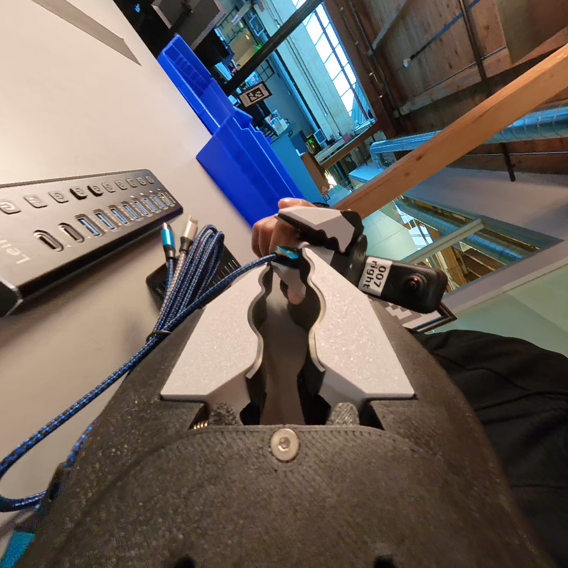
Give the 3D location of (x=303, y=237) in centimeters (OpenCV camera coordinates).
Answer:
(1.7, -4.2, 21.4)

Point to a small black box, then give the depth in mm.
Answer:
(155, 281), 183 mm

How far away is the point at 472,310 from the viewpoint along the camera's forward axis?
80.09 inches

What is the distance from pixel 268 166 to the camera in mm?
403

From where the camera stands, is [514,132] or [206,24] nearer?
[206,24]

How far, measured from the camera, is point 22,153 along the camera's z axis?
156 millimetres

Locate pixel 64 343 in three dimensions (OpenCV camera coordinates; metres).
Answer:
(-0.112, 0.031, 0.122)

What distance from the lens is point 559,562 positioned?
18.1 centimetres

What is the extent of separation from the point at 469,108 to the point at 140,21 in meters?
3.950

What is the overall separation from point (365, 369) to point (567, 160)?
3915mm

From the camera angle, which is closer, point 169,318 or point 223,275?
point 169,318

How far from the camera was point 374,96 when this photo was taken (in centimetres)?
494.7

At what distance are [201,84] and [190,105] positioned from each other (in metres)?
0.260

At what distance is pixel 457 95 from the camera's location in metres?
3.380

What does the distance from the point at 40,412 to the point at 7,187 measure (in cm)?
10.6

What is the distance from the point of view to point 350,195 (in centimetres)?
173.2

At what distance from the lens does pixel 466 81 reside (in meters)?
2.942

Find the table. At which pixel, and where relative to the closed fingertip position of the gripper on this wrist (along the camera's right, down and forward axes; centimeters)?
(77, 107), offset (-19.3, -14.8, 6.9)

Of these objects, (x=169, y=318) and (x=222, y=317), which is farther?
(x=169, y=318)

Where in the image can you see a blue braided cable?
(196, 304)
